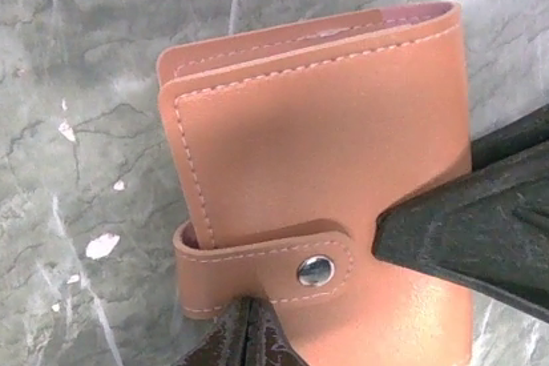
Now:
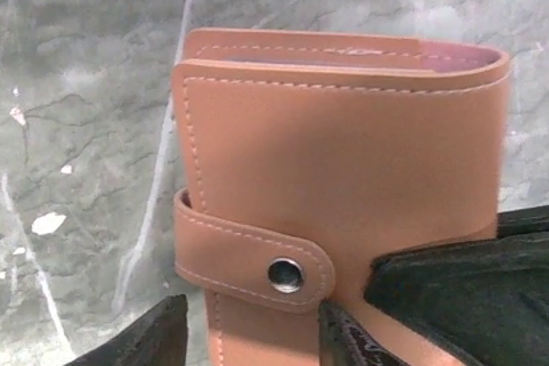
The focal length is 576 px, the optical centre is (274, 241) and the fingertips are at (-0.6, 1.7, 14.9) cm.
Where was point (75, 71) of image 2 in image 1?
[124, 78]
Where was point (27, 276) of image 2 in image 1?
[82, 305]
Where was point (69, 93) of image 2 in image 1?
[119, 103]
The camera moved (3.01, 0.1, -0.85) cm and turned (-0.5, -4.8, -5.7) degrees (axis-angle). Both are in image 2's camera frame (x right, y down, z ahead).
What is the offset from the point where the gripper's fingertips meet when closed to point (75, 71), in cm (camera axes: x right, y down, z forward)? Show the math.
In image 1: (124, 78)
Lens distortion: small
Corrected for the turn = (124, 78) rotated by (0.5, 4.8, 5.7) degrees = (191, 64)
Disparity in x = 191 - 75 = 116 px
Pixels from centre = 191 - 274 = -83 px
Depth = (focal length * move right - pixels from centre * move ahead) / disparity = (576 * 3.01 - (-83) * (-0.85)) / 116 = (1733.76 - 70.55) / 116 = 1663.21 / 116 = 14.3 cm
Right of the camera = (x - centre x) * depth / focal length = (75 - 274) * 14.3 / 576 = -4.9 cm
Down from the camera = (y - centre y) * depth / focal length = (71 - 241) * 14.3 / 576 = -4.2 cm
From the fingertips = (right, down, depth) - fingertips = (-4.9, -4.2, 14.3) - (-0.6, 1.7, 14.9) = (-4.3, -5.9, -0.6) cm
Between the fingers? no
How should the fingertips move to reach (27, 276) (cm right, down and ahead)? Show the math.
In image 1: (82, 305)
Lens distortion: small
Corrected for the turn = (82, 305) rotated by (0.5, 4.8, 5.7) degrees = (129, 282)
Disparity in x = 129 - 27 = 102 px
Pixels from centre = 129 - 274 = -145 px
Depth = (focal length * move right - pixels from centre * move ahead) / disparity = (576 * 3.01 - (-145) * (-0.85)) / 102 = (1733.76 - 123.25) / 102 = 1610.51 / 102 = 15.8 cm
Right of the camera = (x - centre x) * depth / focal length = (27 - 274) * 15.8 / 576 = -6.8 cm
Down from the camera = (y - centre y) * depth / focal length = (276 - 241) * 15.8 / 576 = 1.0 cm
From the fingertips = (right, down, depth) - fingertips = (-6.8, 1.0, 15.8) - (-0.6, 1.7, 14.9) = (-6.2, -0.7, 0.9) cm
Between the fingers? no
